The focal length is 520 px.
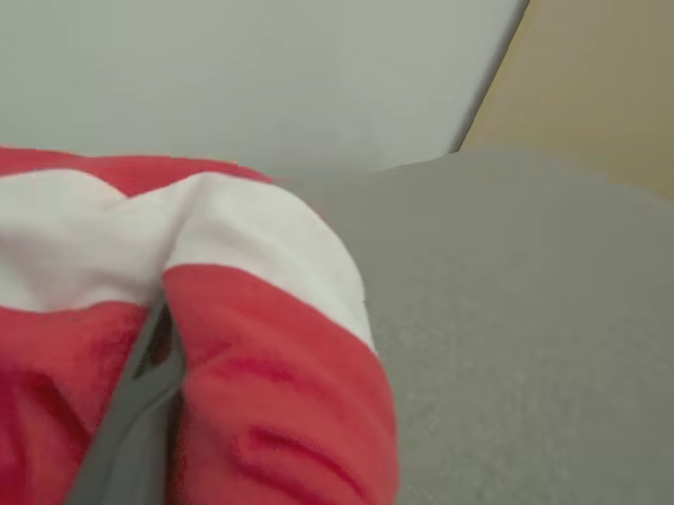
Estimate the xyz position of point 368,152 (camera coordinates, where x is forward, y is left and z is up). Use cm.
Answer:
(85.9, -4.4, 16.0)

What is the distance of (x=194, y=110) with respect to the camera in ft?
1.86

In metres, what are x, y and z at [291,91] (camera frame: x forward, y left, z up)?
(0.673, 0.060, 0.208)

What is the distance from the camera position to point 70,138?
46.4 centimetres

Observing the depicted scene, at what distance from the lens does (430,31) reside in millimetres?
798

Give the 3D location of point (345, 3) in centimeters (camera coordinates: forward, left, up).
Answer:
(66.9, -0.9, 31.1)

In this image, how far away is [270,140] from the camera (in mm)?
686

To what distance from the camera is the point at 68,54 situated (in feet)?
1.39

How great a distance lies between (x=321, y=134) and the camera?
29.93 inches

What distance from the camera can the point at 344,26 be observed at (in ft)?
2.26

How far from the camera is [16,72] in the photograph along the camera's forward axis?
1.289 feet

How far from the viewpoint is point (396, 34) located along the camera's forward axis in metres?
0.77
